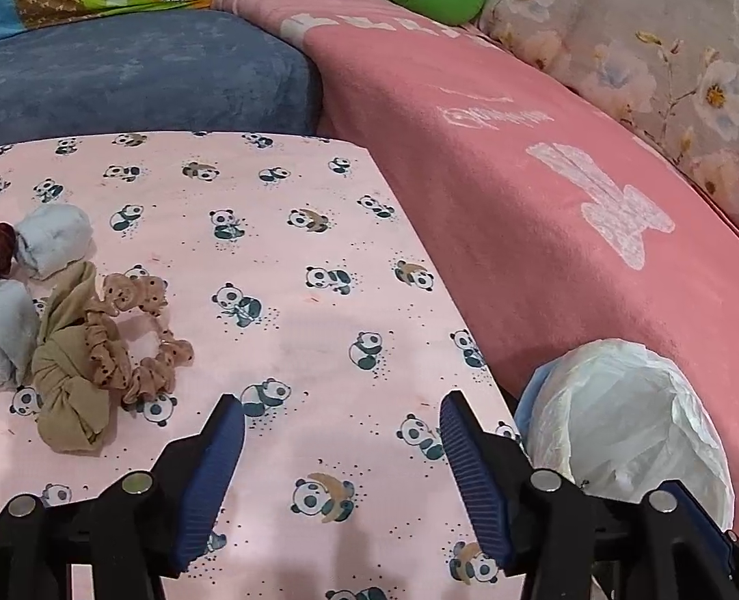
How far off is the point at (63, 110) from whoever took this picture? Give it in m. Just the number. 0.413
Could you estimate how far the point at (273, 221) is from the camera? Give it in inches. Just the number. 13.6
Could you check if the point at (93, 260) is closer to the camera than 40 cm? yes
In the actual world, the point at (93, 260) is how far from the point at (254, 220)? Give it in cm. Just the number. 13.8
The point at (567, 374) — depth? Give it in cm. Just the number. 31.7
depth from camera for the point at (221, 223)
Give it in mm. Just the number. 328
